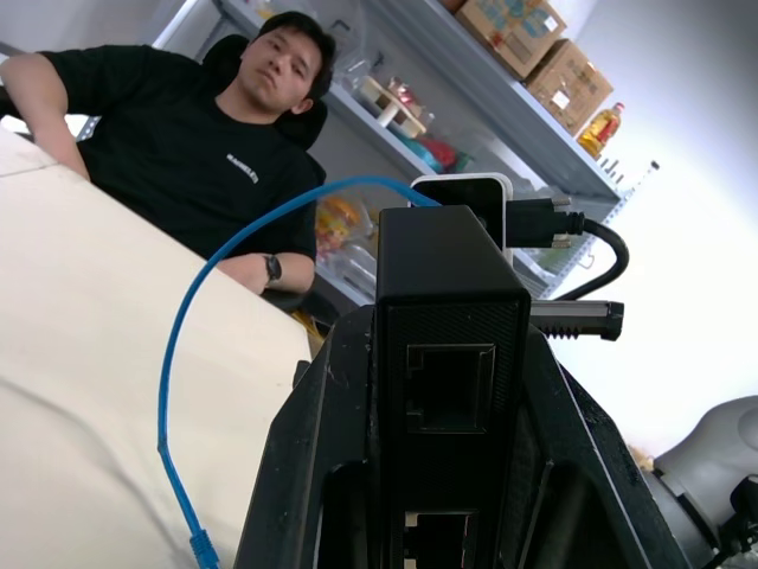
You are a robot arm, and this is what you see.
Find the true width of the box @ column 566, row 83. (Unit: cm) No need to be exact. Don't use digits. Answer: Twenty-three centimetres.
